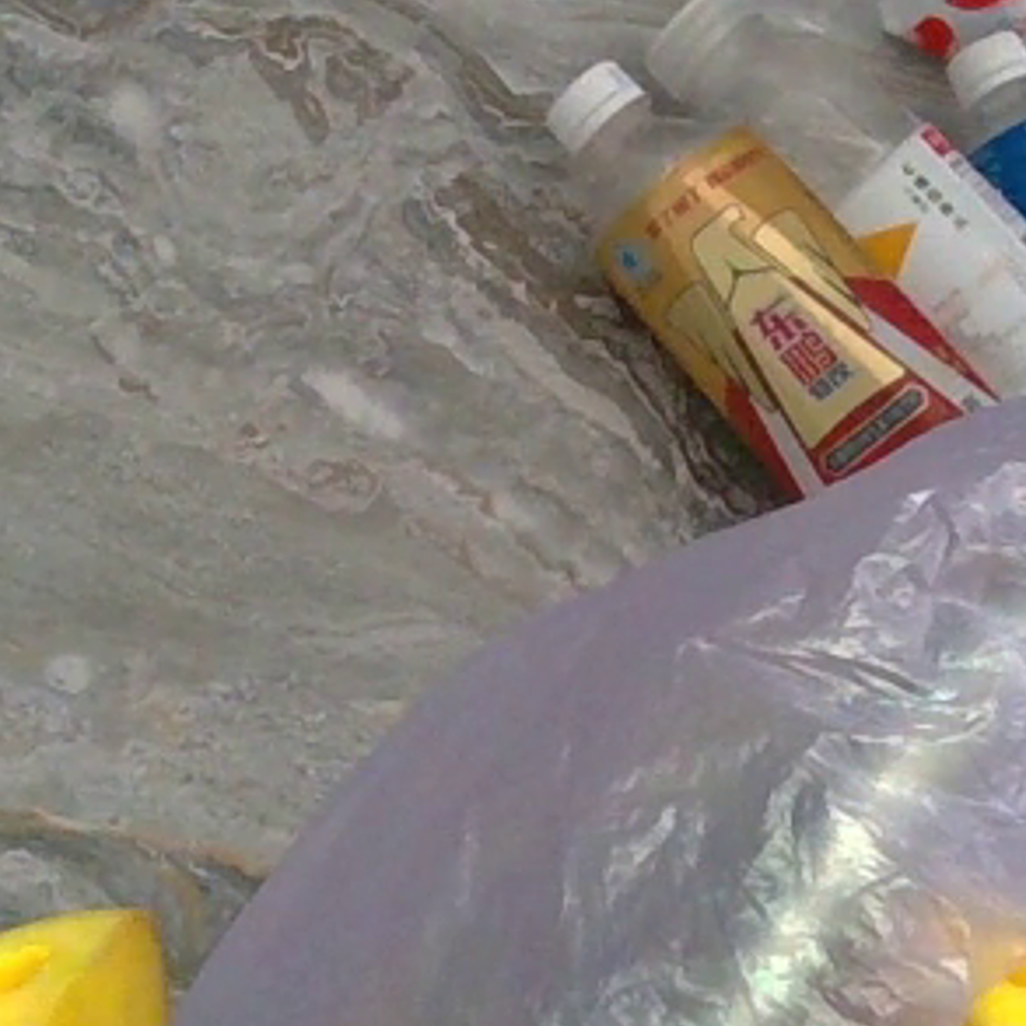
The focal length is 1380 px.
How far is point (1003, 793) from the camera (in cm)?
8.2
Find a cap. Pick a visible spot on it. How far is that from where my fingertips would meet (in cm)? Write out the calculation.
Where the fingertips would meet: at (505, 981), depth ~ 9.3 cm
Cap: at (604, 92), depth ~ 43.3 cm
Forward = object depth - fingertip depth = 43.3 - 9.3 = 34.0 cm
Right of the fingertips ~ 3.6 cm
Down from the fingertips ~ -15.2 cm
Total distance = sqrt(forward**2 + right**2 + down**2) = sqrt(34.0**2 + 3.6**2 + (-15.2)**2) = 37.4 cm
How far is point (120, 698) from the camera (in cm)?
34.8
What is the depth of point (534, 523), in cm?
41.6
